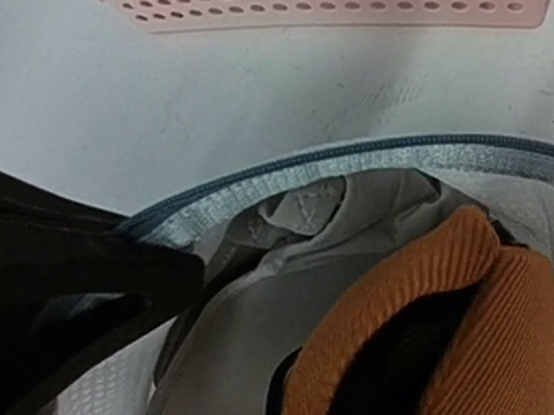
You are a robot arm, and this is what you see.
- What's the depth of the point at (x=294, y=175) in this frame?
- 4.7 in
- Work out how far the point at (x=399, y=301) is from the camera's viewpoint.
- 4.0 in
- The point at (x=365, y=335): less than 2 in from camera? Write 1 for yes and 0 for no.
- 0
- whats closer to the camera the point at (x=482, y=18) or the point at (x=228, y=213)
- the point at (x=228, y=213)
- Can you tell how far the point at (x=139, y=270) is from the camera?
- 4.6 in
- Is the point at (x=543, y=91) nearer than 14 in to the camera or not? Write 1 for yes and 0 for no.
- 1
